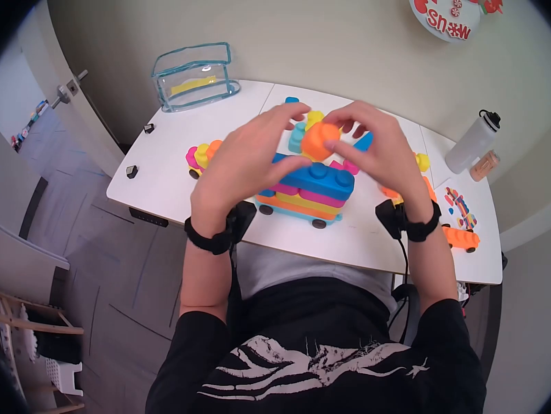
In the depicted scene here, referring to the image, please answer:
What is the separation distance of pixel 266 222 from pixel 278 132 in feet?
0.947

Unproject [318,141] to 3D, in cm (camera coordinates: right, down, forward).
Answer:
(5.5, -8.4, 26.0)

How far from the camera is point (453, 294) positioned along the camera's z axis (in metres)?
0.256

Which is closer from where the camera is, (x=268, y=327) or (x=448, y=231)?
(x=268, y=327)

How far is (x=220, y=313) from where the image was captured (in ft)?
1.085

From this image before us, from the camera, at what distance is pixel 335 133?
0.260m

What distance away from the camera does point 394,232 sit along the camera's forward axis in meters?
0.312

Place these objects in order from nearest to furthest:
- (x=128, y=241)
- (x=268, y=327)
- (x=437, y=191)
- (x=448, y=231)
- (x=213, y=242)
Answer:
(x=213, y=242)
(x=268, y=327)
(x=448, y=231)
(x=437, y=191)
(x=128, y=241)

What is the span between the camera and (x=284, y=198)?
424mm

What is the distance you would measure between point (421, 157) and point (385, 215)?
33.1cm

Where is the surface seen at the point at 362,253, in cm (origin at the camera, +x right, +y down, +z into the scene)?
(20.7, 11.2, 46.5)

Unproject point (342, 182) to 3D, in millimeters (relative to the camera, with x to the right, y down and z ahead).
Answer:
(111, -42, 336)

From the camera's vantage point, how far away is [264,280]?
1.576 feet

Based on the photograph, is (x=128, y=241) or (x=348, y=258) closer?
(x=348, y=258)

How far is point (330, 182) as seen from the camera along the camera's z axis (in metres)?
0.340

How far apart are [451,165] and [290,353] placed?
0.787 m

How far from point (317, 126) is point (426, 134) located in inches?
27.07

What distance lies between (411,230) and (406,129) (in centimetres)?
61.1

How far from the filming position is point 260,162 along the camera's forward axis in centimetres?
22.0

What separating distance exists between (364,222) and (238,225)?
318 millimetres

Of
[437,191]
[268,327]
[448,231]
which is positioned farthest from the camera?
[437,191]

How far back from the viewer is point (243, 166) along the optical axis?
21.6 cm
